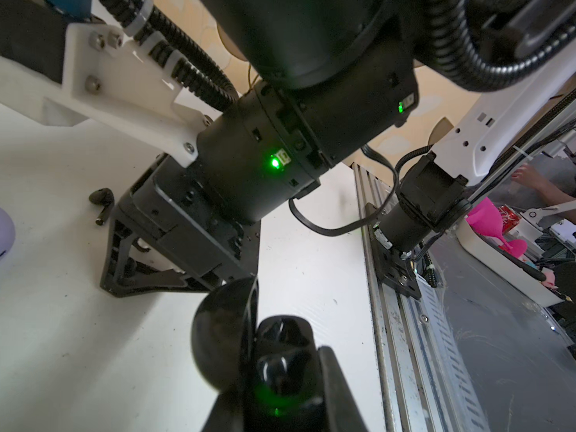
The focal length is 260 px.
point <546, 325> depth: 56.8 cm
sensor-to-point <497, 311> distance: 48.7 cm
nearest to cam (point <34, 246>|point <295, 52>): point <295, 52>
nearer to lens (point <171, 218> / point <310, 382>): point <310, 382>
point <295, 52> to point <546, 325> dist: 78.4 cm
